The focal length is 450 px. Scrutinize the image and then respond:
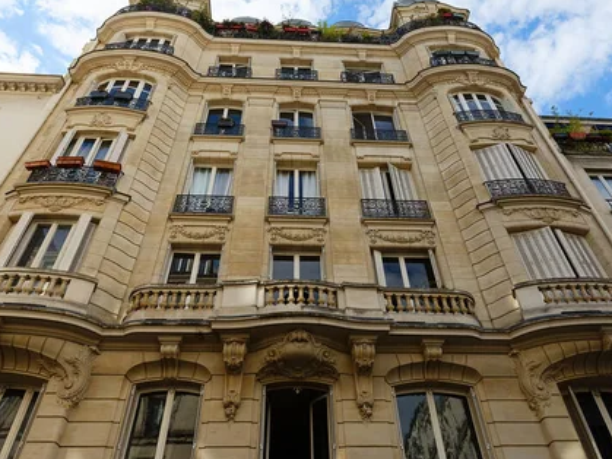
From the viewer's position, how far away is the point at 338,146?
13614 millimetres

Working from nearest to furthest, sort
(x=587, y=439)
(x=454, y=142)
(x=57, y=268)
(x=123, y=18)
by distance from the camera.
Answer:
(x=587, y=439) → (x=57, y=268) → (x=454, y=142) → (x=123, y=18)

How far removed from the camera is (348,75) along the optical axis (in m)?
17.2

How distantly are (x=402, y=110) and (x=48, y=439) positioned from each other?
13.3 meters

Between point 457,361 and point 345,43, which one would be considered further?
point 345,43

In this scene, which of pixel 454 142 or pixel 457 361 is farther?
pixel 454 142

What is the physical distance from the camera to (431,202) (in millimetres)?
11899

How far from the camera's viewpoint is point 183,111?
48.5 ft

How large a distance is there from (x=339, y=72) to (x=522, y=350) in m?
12.6

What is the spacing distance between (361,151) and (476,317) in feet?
20.6

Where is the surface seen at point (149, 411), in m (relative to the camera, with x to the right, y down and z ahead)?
(-2.76, 3.21, 8.02)

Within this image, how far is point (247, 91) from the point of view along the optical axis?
52.1 feet

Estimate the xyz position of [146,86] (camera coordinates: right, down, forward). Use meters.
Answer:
(-5.24, -4.69, 14.98)

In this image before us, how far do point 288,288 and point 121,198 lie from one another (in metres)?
4.87

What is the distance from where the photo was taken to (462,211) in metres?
11.4

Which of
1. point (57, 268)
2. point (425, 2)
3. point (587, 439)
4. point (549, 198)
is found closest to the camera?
point (587, 439)

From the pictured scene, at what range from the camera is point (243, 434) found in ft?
24.3

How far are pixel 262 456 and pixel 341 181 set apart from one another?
7.26m

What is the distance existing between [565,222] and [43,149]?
1384cm

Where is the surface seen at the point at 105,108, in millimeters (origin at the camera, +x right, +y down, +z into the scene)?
(-5849, -3524, 13315)

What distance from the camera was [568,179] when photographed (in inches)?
486

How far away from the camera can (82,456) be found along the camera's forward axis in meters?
7.11

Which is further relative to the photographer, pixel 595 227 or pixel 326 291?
pixel 595 227
